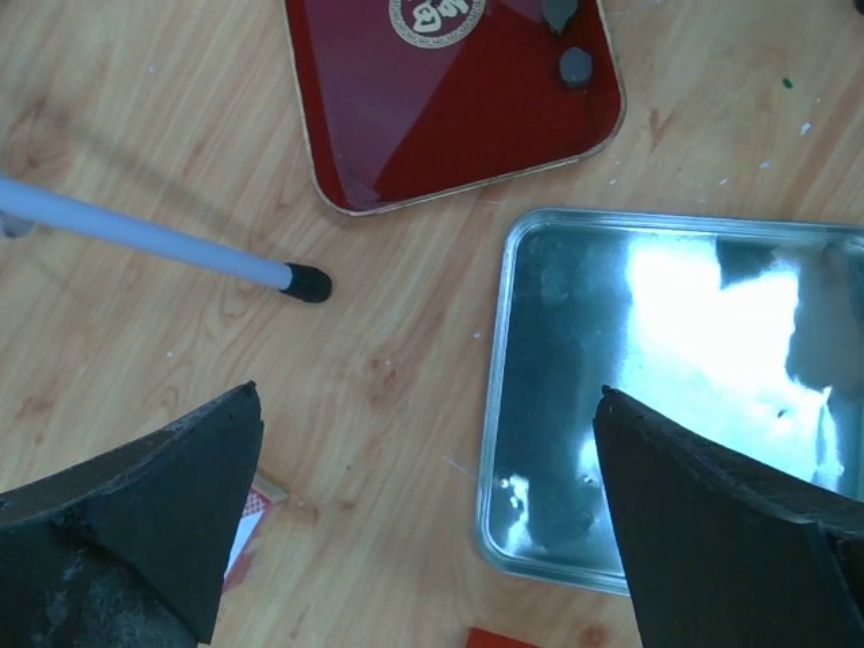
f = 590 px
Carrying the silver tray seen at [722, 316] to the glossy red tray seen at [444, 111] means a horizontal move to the left in the frame.
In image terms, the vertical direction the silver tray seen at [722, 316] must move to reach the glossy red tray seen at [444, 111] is up.
